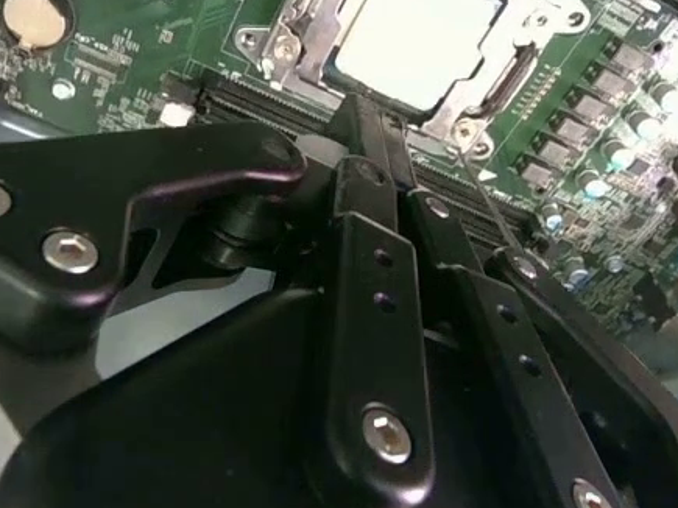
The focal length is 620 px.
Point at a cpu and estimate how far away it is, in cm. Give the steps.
Position in the image: (415, 28)
Endpoints: (361, 7), (476, 64)
Apparent size = √((476 − 361)² + (64 − 7)²) = 128 px
Real size ≈ 4.4 cm
Distance = focal length × real size / apparent size = 620 × 4.4 / 128 = 21.3 cm
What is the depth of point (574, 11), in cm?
20.5
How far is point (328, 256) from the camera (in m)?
0.09
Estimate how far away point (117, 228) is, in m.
0.08
